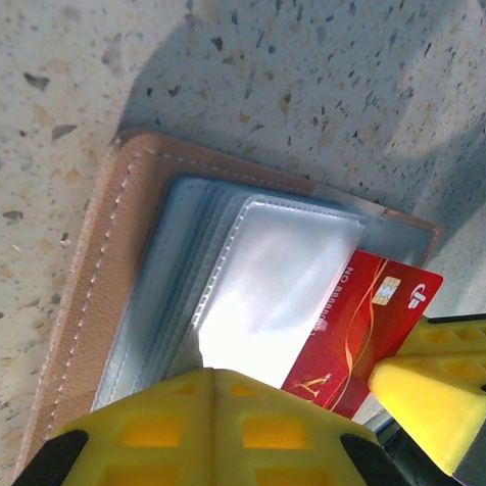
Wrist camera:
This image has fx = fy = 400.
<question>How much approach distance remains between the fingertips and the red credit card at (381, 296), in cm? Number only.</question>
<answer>4.9</answer>
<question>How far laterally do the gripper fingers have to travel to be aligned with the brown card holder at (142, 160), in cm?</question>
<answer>left: 1.2</answer>
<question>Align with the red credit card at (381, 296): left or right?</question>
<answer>right</answer>
